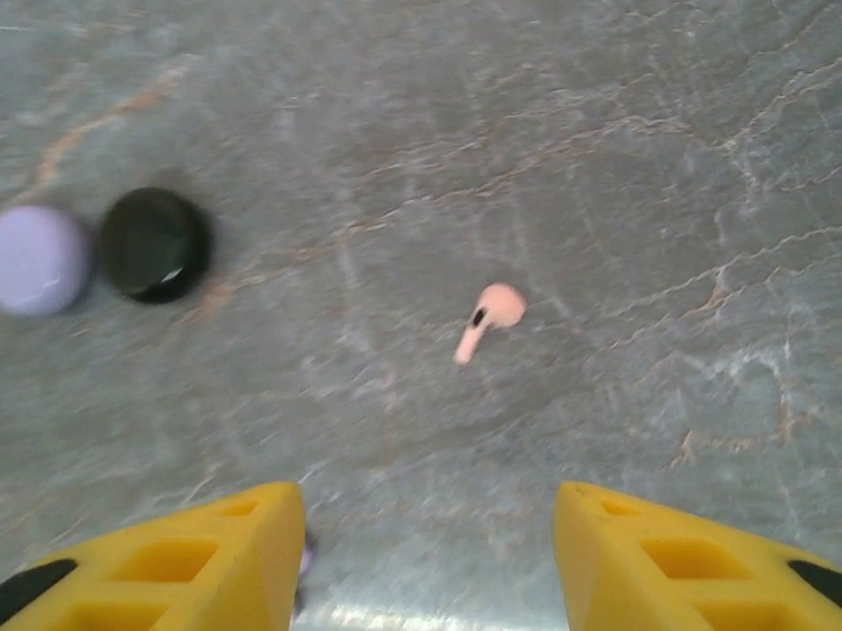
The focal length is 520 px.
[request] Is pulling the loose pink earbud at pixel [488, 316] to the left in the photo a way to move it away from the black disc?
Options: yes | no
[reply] no
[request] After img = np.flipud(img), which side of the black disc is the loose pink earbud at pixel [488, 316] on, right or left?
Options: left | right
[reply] right
